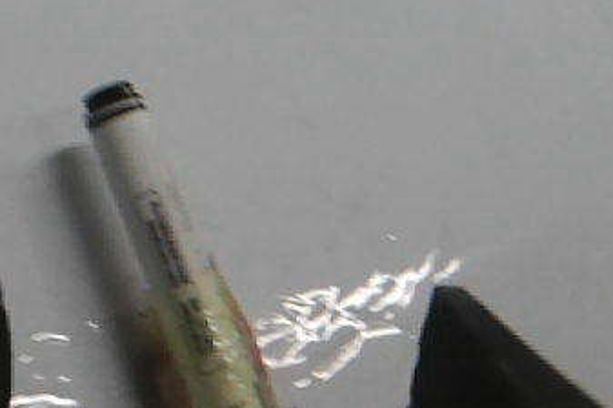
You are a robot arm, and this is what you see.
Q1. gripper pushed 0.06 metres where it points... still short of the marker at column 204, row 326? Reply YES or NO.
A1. YES

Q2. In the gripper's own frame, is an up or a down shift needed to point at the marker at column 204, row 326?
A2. down

